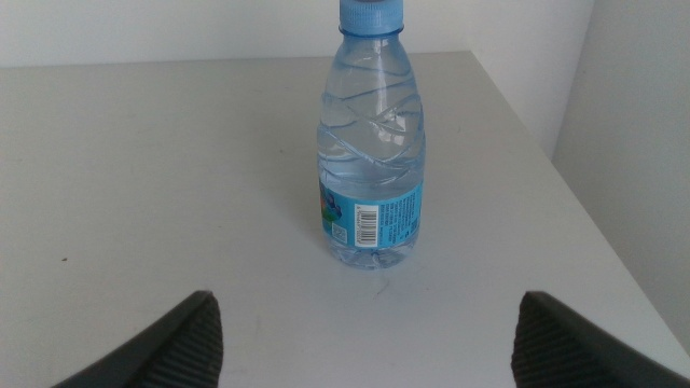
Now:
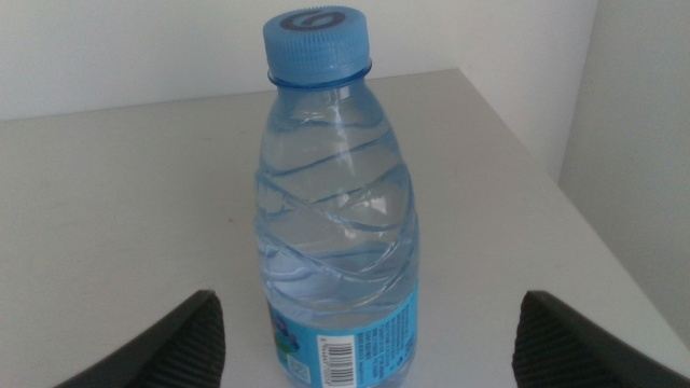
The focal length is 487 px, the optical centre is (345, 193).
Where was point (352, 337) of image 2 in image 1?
[377, 207]
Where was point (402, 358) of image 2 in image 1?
[408, 233]
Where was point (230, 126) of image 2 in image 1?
[277, 84]
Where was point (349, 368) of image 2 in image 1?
[374, 230]
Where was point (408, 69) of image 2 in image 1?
[427, 46]
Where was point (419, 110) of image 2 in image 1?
[435, 80]
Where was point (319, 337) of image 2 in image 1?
[356, 206]
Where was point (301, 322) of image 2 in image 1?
[345, 195]
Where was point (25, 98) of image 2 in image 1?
[108, 52]
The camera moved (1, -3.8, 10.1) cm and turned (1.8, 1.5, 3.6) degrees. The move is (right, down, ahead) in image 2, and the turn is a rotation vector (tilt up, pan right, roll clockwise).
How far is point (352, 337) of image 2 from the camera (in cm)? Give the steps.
Match in image 1: (377, 207)
Lens distortion: small
Without the rotation = (377, 207) rotated by (-1.8, -1.5, -3.6) degrees = (366, 221)
Disparity in y = 221 - 337 = -116 px
Pixels from centre = 221 - 193 = 28 px
Depth = (focal length * move down - pixels from centre * move ahead) / disparity = (487 * (-3.8) - 28 * 10.1) / (-116) = (-1850.6 - 282.8) / (-116) = -2133.4 / (-116) = 18.4 cm
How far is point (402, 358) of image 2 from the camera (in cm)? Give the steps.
Match in image 1: (408, 233)
Lens distortion: small
Without the rotation = (408, 233) rotated by (-1.8, -1.5, -3.6) degrees = (398, 245)
Disparity in y = 245 - 358 = -113 px
Pixels from centre = 245 - 193 = 52 px
Depth = (focal length * move down - pixels from centre * move ahead) / disparity = (487 * (-3.8) - 52 * 10.1) / (-113) = (-1850.6 - 525.2) / (-113) = -2375.8 / (-113) = 21.0 cm
